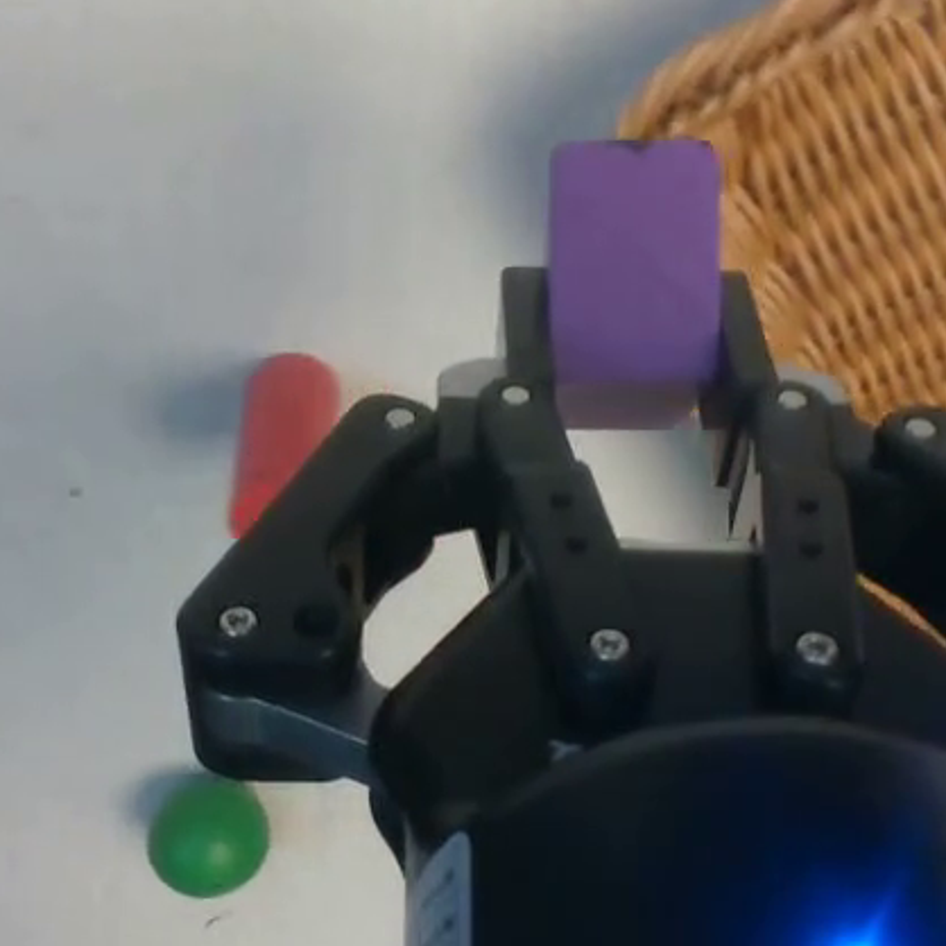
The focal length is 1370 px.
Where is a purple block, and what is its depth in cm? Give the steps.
Pixel: (634, 231)
Edge pixels: (634, 143), (634, 424)
Size in pixels = 424 - 143 = 281 px
Real size ≈ 4.2 cm
Distance from the camera = focal length · real size / size in pixels = 1370 · 4.2 / 281 = 20.5 cm
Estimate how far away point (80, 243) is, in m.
0.377
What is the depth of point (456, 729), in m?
0.136
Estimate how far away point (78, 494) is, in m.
0.429
